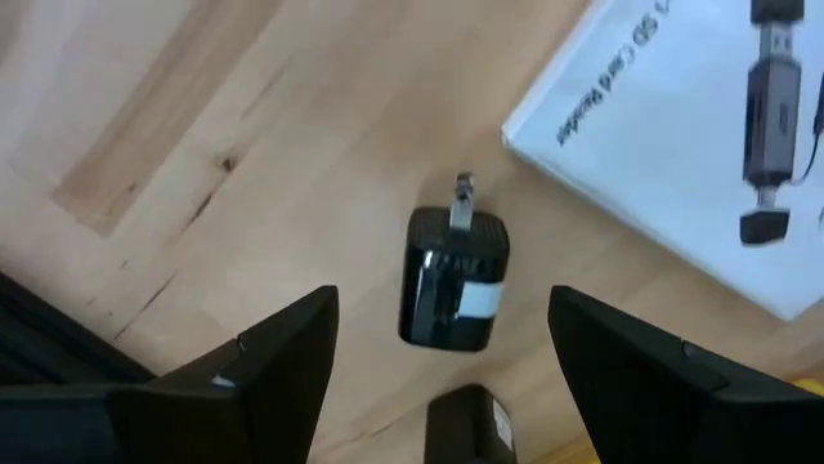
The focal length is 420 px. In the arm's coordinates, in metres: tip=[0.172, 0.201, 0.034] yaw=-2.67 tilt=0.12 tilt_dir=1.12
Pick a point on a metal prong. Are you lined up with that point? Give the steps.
Metal prong: at (462, 206)
Going straight down, the gripper lands at: (454, 275)
Offset right in the image ≈ 0.002 m
Offset up in the image ≈ 0.017 m
Image right, in the arm's axes = (cos(yaw), sin(yaw)) = (cos(-2.67), sin(-2.67)) = (-0.891, -0.454)
Image up, in the arm's axes = (-sin(yaw), cos(yaw)) = (0.454, -0.891)
Move = offset right × image right + offset up × image up = 0.002 × (-0.891, -0.454) + 0.017 × (0.454, -0.891) = (0.006, -0.016) m
New position = tip + move = (0.172, 0.201) + (0.006, -0.016) = (0.178, 0.185) m
Distance to move = √(0.006² + (-0.016)²) = 0.017 m
Lined up (within 0.02 m)? 0.017 < 0.02, so yes
